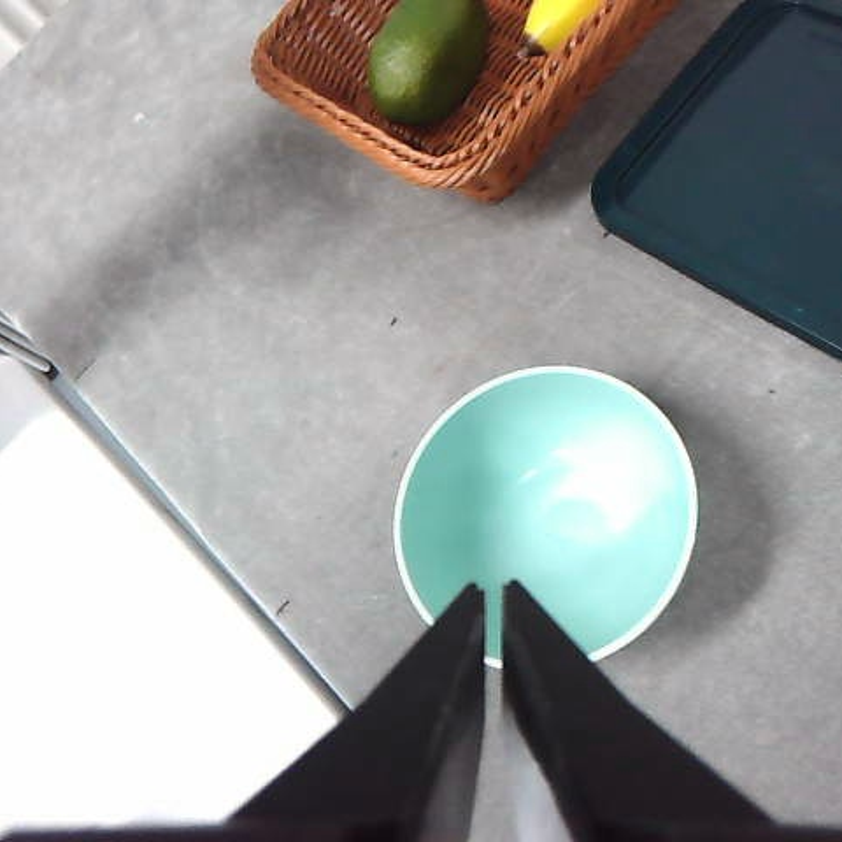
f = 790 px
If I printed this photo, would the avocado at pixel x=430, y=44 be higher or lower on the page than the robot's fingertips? higher
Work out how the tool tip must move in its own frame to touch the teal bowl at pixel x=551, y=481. 28 mm right, 84 mm down, 220 mm forward
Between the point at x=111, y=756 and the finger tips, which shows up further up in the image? the finger tips
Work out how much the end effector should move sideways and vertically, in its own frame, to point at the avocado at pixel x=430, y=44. 32 mm left, 105 mm up
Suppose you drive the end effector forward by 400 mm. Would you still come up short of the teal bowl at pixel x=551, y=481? no
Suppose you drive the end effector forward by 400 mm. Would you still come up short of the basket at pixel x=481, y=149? no
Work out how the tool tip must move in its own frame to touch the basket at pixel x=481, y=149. 4 mm left, 55 mm up, 286 mm forward
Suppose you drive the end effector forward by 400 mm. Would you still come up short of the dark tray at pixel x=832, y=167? no
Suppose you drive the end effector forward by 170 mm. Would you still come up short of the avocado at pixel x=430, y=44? yes
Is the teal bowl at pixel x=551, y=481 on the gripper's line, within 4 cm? no
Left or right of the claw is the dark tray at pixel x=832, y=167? right
